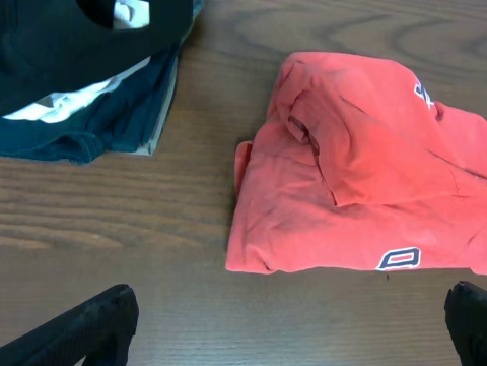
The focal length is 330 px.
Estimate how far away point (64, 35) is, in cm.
21.9
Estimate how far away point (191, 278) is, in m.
0.307
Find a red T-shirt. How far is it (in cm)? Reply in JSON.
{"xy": [388, 183], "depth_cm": 32.2}
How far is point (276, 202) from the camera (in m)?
0.307
